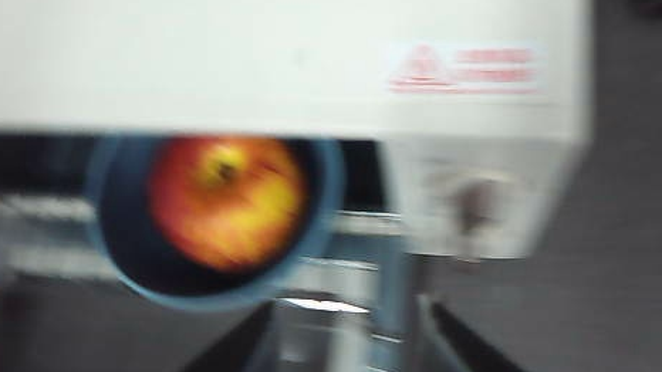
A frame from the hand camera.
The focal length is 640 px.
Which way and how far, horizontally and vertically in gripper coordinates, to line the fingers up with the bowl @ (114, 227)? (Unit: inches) 4.5 inches to the left, then 2.1 inches down
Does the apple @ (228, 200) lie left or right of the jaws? Left
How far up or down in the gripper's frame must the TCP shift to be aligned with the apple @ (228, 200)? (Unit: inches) 1.4 inches down
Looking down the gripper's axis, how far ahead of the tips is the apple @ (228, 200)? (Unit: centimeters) Approximately 15.3 centimeters
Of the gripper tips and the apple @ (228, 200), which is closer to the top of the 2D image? The apple @ (228, 200)
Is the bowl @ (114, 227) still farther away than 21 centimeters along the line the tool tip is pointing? No
